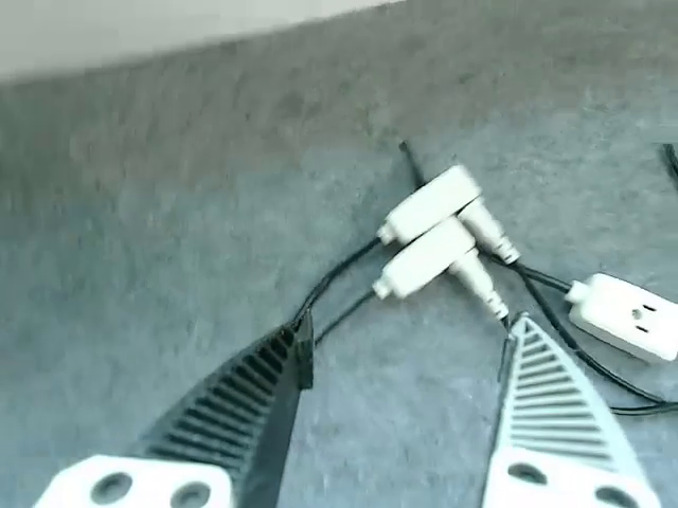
Query: Does the camera see the spot at (29, 149) at a greater distance than the spot at (497, 378)? True or false?
Result: True.
Query: How far does the spot at (629, 318) sit from the spot at (611, 250)? Tell me briefly.
Result: Somewhere around 4.5 cm.
Query: Assess if the spot at (178, 256) is at a larger distance from the camera than the spot at (479, 437). True or false?
Result: True.
Query: Please tell me the depth of the spot at (343, 347) as seen from the camera. Tell me briefly.
Result: The spot at (343, 347) sits about 27.0 cm away.
Query: Compute the depth of the spot at (611, 250) in camera coordinates. Tell me briefly.
Result: Looks like 26.7 cm.
Query: What is the true 3D distance from the spot at (343, 347) to the spot at (479, 437)? Tell me briefly.
Result: Around 8.5 cm, point to point.
Query: Give me the depth of the spot at (629, 318). Tell me briefly.
Result: Somewhere near 23.8 cm.
